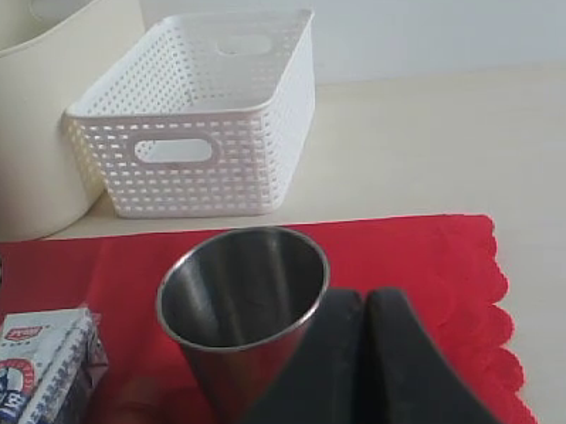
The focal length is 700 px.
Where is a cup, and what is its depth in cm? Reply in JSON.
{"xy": [237, 301], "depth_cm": 35.6}
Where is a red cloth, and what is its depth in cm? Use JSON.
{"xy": [436, 257], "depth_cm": 43.2}
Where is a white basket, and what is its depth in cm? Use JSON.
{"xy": [196, 124], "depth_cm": 46.2}
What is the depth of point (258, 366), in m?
0.287
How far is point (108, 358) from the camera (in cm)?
38.6
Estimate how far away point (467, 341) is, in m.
0.376
